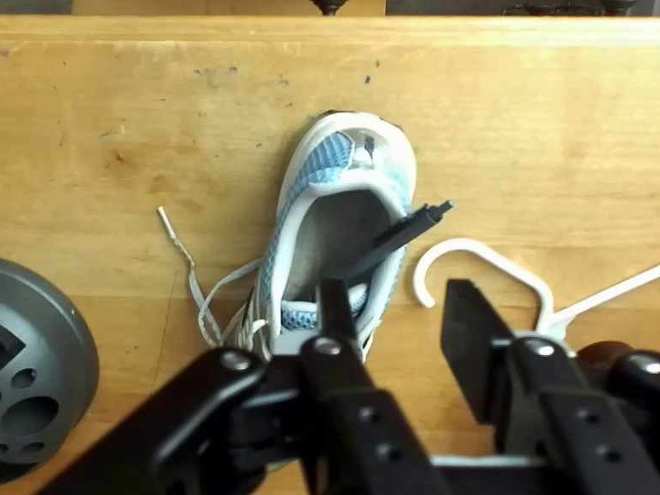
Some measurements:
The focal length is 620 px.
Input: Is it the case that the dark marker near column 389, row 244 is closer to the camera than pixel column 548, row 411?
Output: No
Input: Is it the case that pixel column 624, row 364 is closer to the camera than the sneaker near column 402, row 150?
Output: Yes
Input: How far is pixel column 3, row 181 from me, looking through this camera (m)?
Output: Estimated at 0.416 m.
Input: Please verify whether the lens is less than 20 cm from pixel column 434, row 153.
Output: No
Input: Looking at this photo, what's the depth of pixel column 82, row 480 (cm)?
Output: 8.6 cm from the camera.
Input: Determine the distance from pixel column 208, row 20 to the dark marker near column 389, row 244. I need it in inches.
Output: Roughly 7.3 in in a straight line.
